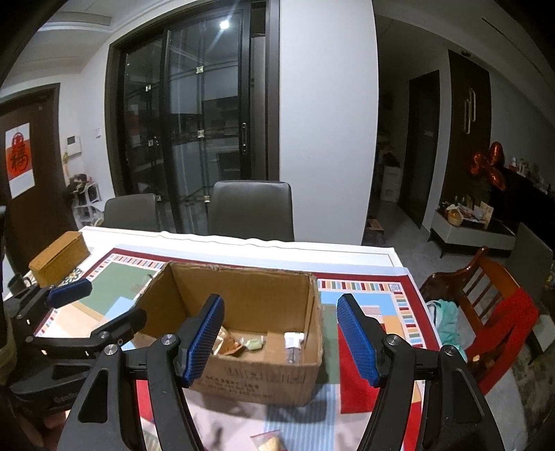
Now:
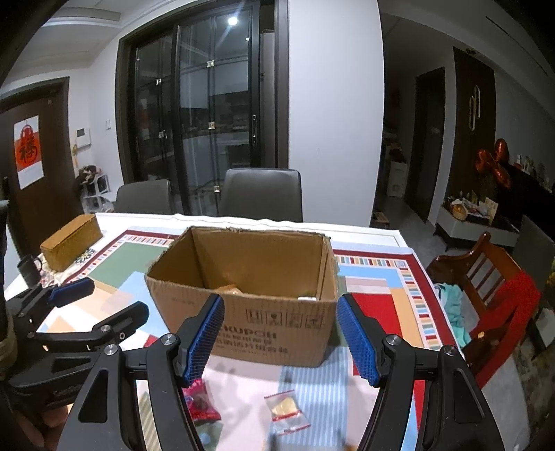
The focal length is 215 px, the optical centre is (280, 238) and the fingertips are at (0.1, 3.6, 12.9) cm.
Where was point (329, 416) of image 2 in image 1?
out of view
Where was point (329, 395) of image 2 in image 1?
[315, 434]
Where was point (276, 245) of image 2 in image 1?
[259, 283]
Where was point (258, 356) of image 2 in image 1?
[243, 398]
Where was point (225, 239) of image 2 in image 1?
[205, 276]
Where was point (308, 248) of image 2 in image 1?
[294, 287]
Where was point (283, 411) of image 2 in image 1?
[270, 449]
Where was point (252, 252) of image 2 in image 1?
[235, 290]
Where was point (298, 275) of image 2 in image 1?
[284, 312]
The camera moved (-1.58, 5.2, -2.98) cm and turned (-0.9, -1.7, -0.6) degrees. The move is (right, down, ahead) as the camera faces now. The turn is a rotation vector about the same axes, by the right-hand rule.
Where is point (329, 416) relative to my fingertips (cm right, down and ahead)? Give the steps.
Match in image 1: out of view, so can't triangulate
Estimated depth ≈ 20.6 cm
Right of the camera ≈ 6.5 cm
Down from the camera ≈ 23.6 cm
From the fingertips = (right, down, depth) - fingertips = (6.5, 23.6, 20.6) - (0.1, 3.6, 12.9) = (6.4, 20.0, 7.7) cm
Between the fingers? no
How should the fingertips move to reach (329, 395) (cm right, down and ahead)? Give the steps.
Match in image 1: (315, 434)
Lens distortion: too large to triangulate
Estimated depth ≈ 23.6 cm
Right of the camera ≈ 6.8 cm
Down from the camera ≈ 22.0 cm
From the fingertips = (right, down, depth) - fingertips = (6.8, 22.0, 23.6) - (0.1, 3.6, 12.9) = (6.7, 18.4, 10.7) cm
Between the fingers? no
